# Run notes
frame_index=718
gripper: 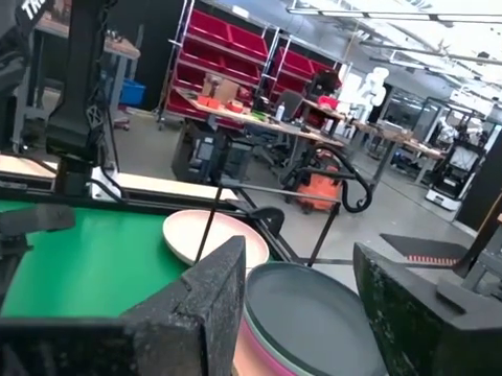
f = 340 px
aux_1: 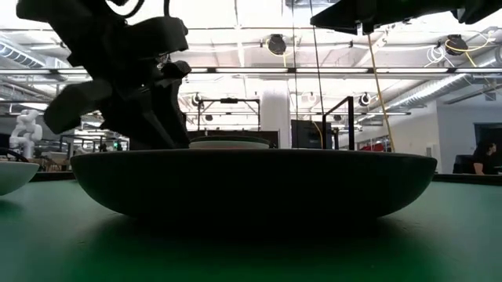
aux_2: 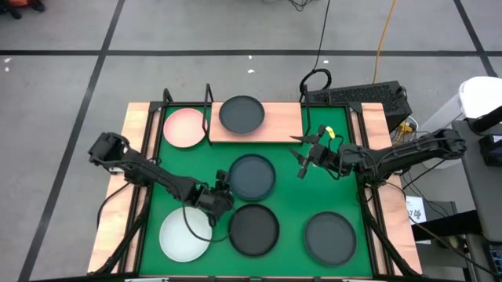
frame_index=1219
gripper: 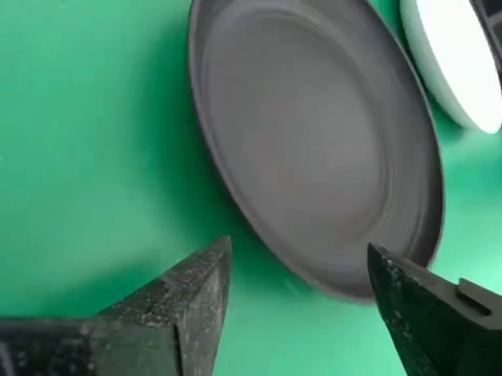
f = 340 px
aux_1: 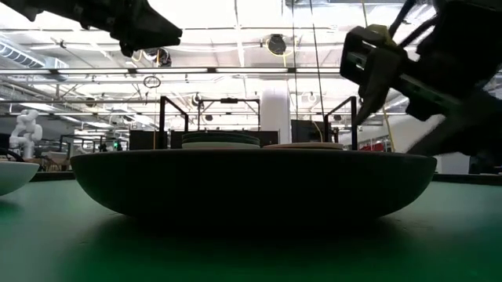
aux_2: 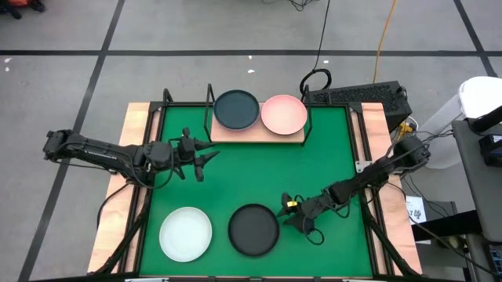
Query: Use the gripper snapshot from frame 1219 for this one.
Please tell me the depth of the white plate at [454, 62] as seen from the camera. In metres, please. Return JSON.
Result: {"result_m": 0.39}
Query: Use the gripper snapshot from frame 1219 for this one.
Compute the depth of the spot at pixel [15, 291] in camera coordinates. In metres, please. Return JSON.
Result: {"result_m": 0.09}
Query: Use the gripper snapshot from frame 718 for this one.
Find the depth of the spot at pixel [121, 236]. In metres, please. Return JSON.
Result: {"result_m": 0.55}
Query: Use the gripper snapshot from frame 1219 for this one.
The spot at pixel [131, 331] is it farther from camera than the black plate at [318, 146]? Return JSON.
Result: {"result": false}
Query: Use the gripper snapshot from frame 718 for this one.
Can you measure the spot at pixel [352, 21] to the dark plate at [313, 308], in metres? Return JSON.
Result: {"result_m": 5.25}
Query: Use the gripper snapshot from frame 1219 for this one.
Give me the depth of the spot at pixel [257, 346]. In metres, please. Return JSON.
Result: {"result_m": 0.13}
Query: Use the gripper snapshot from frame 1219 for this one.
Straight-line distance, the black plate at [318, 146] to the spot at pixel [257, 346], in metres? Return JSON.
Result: {"result_m": 0.11}
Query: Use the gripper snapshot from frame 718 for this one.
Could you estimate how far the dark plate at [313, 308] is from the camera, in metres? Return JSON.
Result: {"result_m": 0.43}
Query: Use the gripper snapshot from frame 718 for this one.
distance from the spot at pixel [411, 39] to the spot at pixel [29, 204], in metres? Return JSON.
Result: {"result_m": 5.46}
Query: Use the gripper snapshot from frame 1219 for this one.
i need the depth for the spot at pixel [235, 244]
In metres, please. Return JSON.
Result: {"result_m": 0.14}
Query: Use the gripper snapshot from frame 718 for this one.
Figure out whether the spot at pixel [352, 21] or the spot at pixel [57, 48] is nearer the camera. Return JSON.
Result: {"result": "spot at pixel [57, 48]"}
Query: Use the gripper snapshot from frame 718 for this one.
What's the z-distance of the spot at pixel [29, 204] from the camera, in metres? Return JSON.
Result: {"result_m": 0.55}
